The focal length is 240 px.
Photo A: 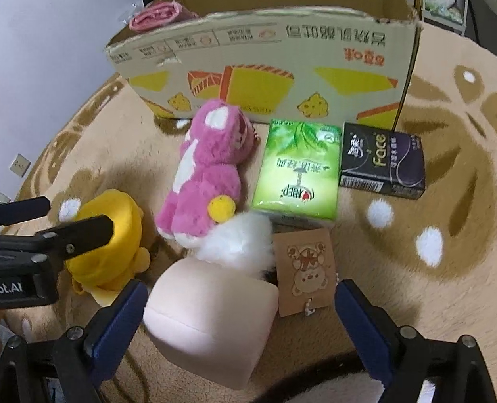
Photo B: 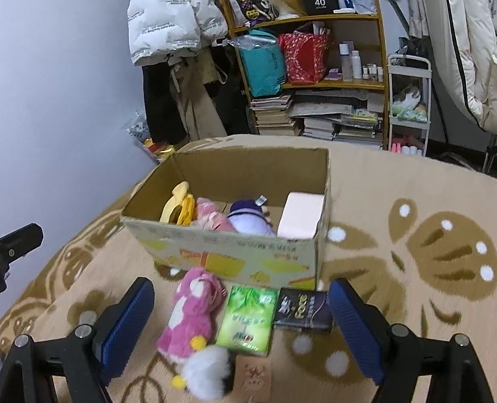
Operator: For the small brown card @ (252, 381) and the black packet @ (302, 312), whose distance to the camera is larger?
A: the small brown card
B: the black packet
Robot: B: the black packet
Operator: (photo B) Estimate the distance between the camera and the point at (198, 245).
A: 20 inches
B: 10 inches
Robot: B: 10 inches
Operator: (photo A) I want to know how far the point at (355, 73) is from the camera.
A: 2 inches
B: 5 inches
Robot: B: 5 inches
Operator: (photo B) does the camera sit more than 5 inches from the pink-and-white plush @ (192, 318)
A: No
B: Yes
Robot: B: Yes
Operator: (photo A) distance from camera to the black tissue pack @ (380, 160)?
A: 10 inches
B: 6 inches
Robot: B: 6 inches
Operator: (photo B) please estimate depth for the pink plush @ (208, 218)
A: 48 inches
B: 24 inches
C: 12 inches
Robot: C: 12 inches
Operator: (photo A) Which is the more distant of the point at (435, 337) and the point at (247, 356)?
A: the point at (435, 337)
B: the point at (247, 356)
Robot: A: the point at (435, 337)
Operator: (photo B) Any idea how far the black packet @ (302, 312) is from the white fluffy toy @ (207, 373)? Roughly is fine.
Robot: 5 inches
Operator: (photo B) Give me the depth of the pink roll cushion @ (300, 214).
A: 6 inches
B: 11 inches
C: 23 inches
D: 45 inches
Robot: B: 11 inches
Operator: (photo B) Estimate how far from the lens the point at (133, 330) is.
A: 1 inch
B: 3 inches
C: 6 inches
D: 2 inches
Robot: B: 3 inches
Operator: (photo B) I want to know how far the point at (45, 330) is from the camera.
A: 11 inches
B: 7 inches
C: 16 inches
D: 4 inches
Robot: A: 11 inches
